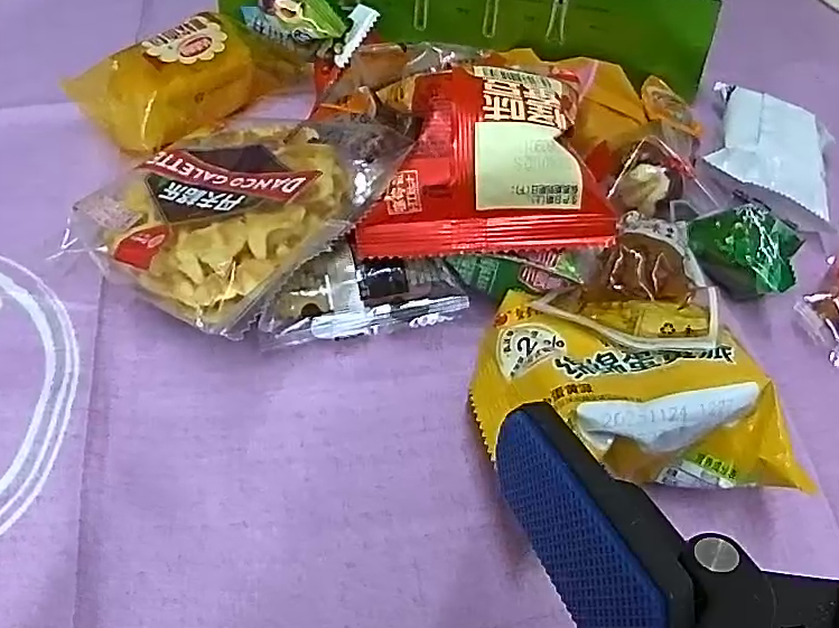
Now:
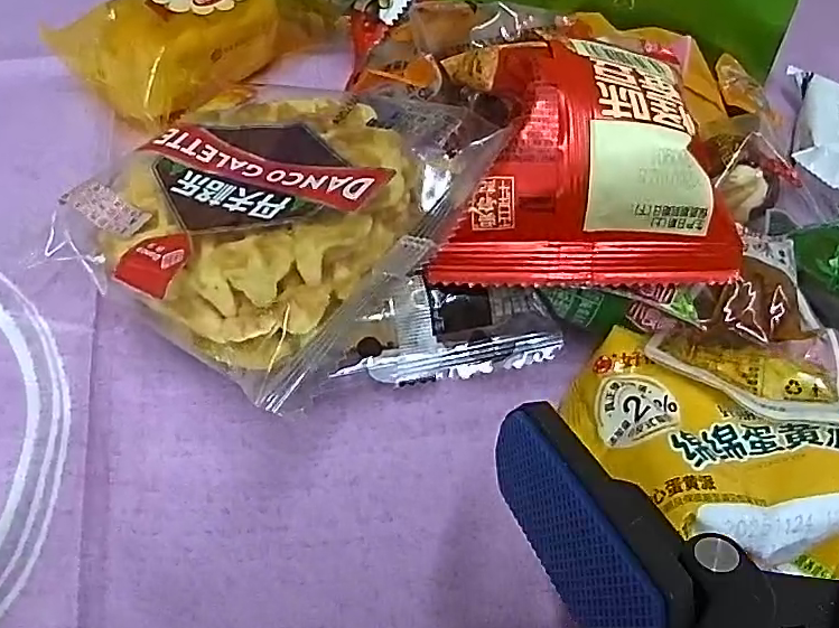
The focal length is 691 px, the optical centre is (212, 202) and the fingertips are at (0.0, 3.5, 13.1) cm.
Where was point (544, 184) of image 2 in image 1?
[442, 175]
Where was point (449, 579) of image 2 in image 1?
[377, 491]
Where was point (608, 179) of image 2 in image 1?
[490, 167]
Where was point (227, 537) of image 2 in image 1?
[200, 457]
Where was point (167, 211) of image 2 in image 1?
[154, 211]
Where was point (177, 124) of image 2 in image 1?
[166, 150]
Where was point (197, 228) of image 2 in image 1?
[175, 221]
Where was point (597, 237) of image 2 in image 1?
[488, 215]
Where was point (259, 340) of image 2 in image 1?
[221, 303]
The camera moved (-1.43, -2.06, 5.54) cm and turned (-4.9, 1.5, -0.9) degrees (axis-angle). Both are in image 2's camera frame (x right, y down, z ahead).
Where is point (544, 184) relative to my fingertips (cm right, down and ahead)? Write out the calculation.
In image 1: (442, 175)
Lens distortion: too large to triangulate
Depth ≈ 15.4 cm
Right of the camera ≈ 8.1 cm
Down from the camera ≈ -0.4 cm
Offset = (right, down, depth) - fingertips = (8.1, -0.4, 15.4) - (0.0, 3.5, 13.1) = (8.1, -3.9, 2.3) cm
Between the fingers? no
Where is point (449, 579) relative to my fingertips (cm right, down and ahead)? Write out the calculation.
In image 1: (377, 491)
Lens distortion: too large to triangulate
Depth ≈ 14.1 cm
Right of the camera ≈ 5.7 cm
Down from the camera ≈ 9.0 cm
Offset = (right, down, depth) - fingertips = (5.7, 9.0, 14.1) - (0.0, 3.5, 13.1) = (5.7, 5.5, 1.0) cm
Between the fingers? no
